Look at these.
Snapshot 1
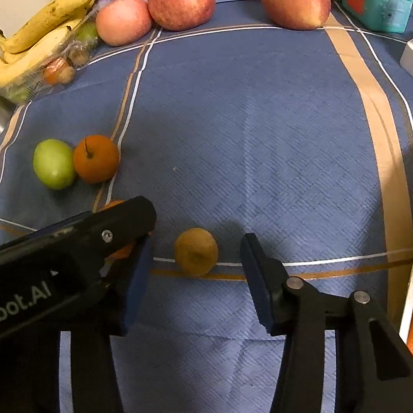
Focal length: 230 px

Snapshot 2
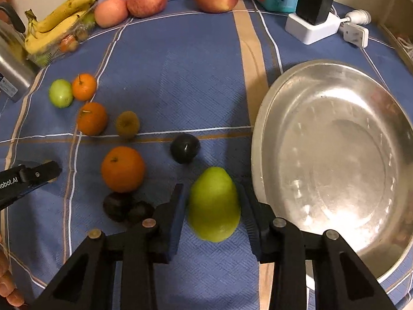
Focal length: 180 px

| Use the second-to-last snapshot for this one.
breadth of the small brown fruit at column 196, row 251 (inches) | 1.0 |
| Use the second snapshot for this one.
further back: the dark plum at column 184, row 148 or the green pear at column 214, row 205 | dark plum |
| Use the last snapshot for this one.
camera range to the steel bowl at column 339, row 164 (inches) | 5.8 |
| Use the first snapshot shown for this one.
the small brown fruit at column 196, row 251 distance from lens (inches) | 4.7 |
